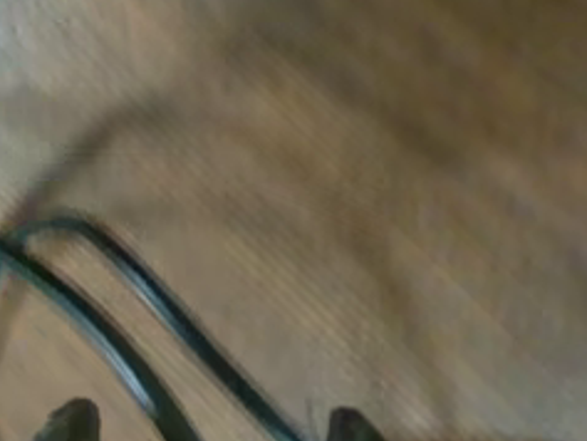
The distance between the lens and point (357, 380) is 136 mm.
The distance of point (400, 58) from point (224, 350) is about 57 mm.
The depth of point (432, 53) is 122 mm.
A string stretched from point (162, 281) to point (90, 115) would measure 31 mm.
